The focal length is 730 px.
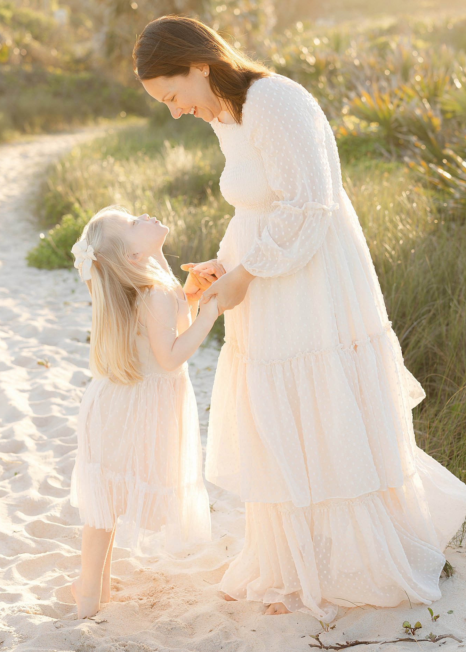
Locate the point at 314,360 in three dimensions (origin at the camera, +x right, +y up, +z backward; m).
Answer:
(0.28, -0.12, -2.55)

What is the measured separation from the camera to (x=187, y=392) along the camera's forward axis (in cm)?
290

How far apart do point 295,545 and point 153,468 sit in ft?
1.95

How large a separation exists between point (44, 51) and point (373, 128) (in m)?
21.2

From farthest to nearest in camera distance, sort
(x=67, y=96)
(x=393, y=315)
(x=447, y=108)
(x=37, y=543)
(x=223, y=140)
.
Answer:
1. (x=67, y=96)
2. (x=447, y=108)
3. (x=393, y=315)
4. (x=37, y=543)
5. (x=223, y=140)

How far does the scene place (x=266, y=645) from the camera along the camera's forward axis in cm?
270

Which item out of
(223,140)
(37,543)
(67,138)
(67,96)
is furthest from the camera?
(67,96)

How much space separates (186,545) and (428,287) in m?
2.73

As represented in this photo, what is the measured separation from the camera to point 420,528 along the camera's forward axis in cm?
287

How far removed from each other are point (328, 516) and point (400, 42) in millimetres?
10863

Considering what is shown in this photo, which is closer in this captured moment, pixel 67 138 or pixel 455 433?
pixel 455 433

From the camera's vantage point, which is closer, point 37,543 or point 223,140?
point 223,140

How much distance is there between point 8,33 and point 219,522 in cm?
2814

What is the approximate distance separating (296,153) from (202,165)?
7.34 meters

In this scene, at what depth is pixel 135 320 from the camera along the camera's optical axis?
8.82 feet

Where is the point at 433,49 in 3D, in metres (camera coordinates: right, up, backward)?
(3.77, 5.20, -13.25)

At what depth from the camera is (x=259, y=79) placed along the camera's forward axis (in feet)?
7.85

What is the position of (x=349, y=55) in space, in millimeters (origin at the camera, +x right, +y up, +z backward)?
(2008, 4658, -12147)

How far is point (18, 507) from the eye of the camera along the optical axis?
153 inches

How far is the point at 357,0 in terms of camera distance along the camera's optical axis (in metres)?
48.6

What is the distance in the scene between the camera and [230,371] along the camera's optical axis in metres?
2.81

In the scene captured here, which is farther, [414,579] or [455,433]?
[455,433]

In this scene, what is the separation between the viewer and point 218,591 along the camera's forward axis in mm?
3141
